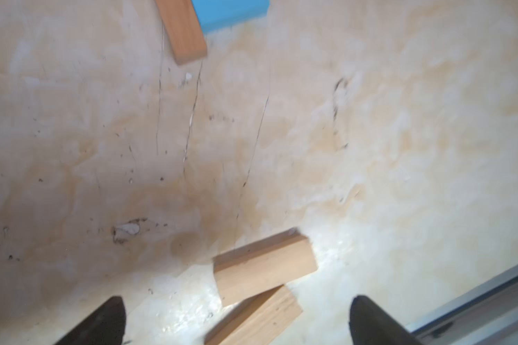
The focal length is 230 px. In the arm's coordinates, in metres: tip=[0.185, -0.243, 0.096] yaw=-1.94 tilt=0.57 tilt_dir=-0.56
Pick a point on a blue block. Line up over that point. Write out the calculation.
Blue block: at (229, 0)
Spot straight below the gripper: (223, 259)
Error right in the image ≈ 0.004 m
Error up in the image ≈ 0.185 m
Image right, in the arm's axes = (cos(yaw), sin(yaw)) = (cos(-1.94), sin(-1.94)) = (-0.361, -0.933)
Image up, in the arm's axes = (-sin(yaw), cos(yaw)) = (0.933, -0.361)
Move = error right × image right + error up × image up = 0.004 × (-0.361, -0.933) + 0.185 × (0.933, -0.361) = (0.171, -0.071) m
New position = tip + move = (0.185, -0.243) + (0.171, -0.071) = (0.356, -0.314) m
Distance to move = √(0.171² + (-0.071)²) = 0.185 m
Lined up already (within 0.02 m)? 0.185 ≥ 0.02, so no
